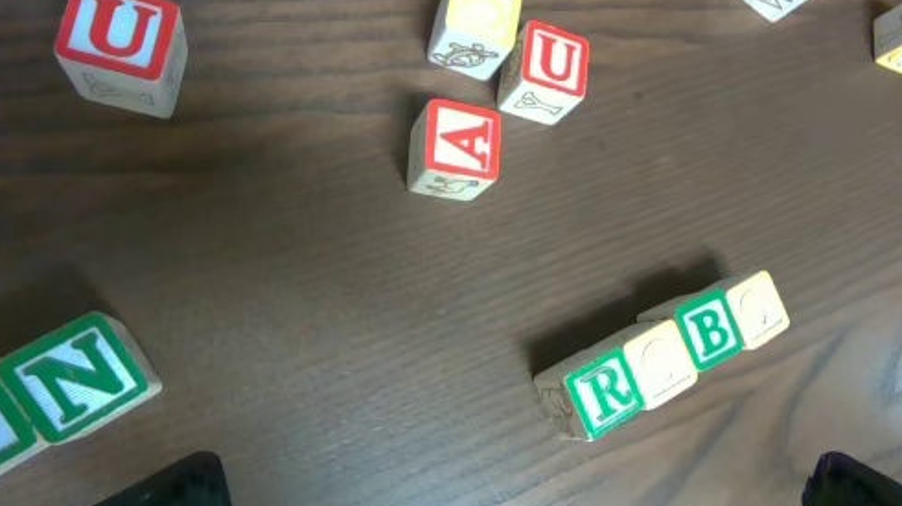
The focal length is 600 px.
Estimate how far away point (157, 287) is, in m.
0.212
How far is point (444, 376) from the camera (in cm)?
24.7
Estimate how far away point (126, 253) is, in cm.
21.0
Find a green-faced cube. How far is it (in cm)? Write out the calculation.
Position in the image: (80, 376)
Edge pixels: (53, 332), (104, 422)
Size in pixels = sqrt((104 - 53)**2 + (422 - 332)**2) = 103 px
Real size ~ 3.0 cm
Depth = focal length * real size / size in pixels = 600 * 3.0 / 103 = 17.5 cm
